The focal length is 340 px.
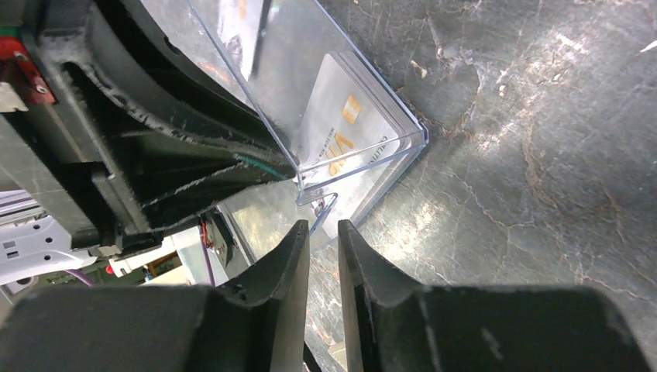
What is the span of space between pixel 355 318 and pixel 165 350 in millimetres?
40

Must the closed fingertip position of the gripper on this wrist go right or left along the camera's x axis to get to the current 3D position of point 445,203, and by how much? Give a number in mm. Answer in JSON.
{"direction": "right", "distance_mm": 50}

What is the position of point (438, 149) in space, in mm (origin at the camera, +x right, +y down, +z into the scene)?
(44, -15, 134)

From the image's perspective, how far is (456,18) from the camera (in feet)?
0.36

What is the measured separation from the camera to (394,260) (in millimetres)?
177

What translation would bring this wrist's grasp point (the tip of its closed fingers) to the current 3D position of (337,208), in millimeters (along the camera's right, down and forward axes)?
(7, -5, 50)

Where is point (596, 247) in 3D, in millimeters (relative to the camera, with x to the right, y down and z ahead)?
(80, 18, 98)

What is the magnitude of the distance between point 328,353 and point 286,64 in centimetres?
24.1

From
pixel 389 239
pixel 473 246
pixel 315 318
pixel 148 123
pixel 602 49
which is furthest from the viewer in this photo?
pixel 315 318

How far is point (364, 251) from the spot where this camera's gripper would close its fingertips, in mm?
48

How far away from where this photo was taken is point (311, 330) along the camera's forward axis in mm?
306

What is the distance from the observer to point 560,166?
100 millimetres

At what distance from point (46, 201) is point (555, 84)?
0.16 meters

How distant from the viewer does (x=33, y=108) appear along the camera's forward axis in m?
0.09

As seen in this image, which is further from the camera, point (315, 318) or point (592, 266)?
point (315, 318)

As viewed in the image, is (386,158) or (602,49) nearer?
(602,49)

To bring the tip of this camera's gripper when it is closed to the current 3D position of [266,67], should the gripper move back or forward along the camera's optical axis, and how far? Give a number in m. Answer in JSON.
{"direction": "forward", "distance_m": 0.072}

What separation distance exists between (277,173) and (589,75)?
0.441 ft

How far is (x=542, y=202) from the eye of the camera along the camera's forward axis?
0.11 m

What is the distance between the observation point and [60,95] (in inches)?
3.47

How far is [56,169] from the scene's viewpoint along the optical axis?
10.5 centimetres

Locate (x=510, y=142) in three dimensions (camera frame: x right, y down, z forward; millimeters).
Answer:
(60, -15, 109)

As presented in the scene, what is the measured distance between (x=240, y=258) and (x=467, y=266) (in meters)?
0.33

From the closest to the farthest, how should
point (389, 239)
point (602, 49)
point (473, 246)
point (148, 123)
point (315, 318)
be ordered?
point (602, 49)
point (148, 123)
point (473, 246)
point (389, 239)
point (315, 318)

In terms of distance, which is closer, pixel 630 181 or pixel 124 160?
pixel 630 181

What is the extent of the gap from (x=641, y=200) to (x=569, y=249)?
25mm

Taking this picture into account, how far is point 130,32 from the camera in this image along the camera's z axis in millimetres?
119
